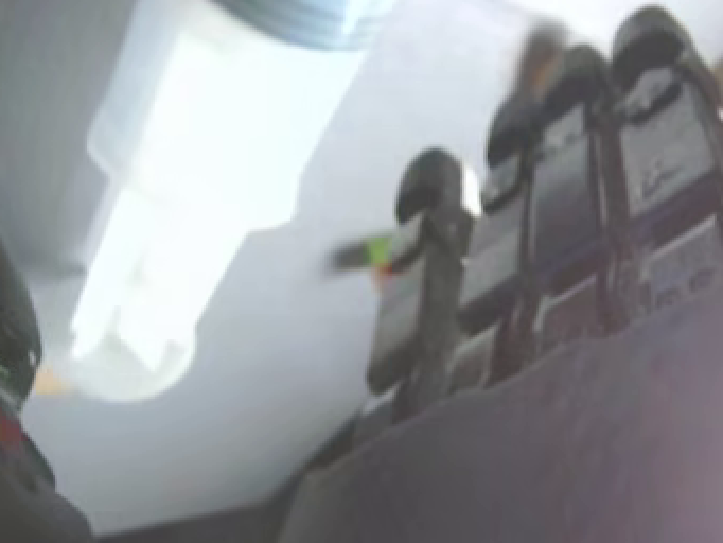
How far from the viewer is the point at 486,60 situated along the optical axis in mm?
348

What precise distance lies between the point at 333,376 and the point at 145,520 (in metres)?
0.25

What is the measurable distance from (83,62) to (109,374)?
5.16 inches

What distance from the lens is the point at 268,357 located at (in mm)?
524

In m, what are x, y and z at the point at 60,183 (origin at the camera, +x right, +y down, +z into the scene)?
(-0.129, -0.038, 0.328)

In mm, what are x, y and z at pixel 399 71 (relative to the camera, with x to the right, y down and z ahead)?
(19, -96, 335)

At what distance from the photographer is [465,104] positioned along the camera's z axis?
0.37m

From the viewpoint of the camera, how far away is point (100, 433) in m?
0.52

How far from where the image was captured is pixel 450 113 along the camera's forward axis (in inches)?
14.58

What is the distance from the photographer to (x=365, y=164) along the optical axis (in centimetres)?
38.2

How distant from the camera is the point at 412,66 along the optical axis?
335mm

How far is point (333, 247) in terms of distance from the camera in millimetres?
437

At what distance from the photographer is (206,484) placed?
683mm

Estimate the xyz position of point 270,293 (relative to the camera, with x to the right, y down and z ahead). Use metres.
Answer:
(-0.056, 0.014, 0.453)
